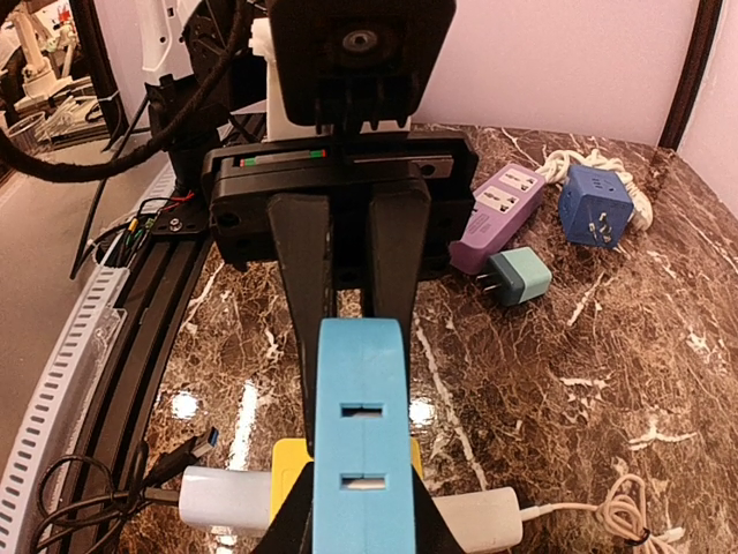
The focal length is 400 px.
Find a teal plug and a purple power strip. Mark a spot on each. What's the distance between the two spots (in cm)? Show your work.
Teal plug: at (516, 274), depth ≈ 29.6 cm
Purple power strip: at (509, 199), depth ≈ 36.0 cm
Gap across the image ≈ 7.6 cm
Depth gap = 36.0 - 29.6 = 6.4 cm
Distance = √(gap across the image² + depth gap²) = √(7.6² + 6.4²) = 9.9 cm
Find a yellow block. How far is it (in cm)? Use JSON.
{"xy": [291, 456], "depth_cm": 14.0}
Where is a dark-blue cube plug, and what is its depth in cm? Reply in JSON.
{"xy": [595, 204], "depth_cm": 32.2}
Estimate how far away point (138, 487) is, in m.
0.156
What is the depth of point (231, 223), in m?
0.137
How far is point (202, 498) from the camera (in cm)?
13.9
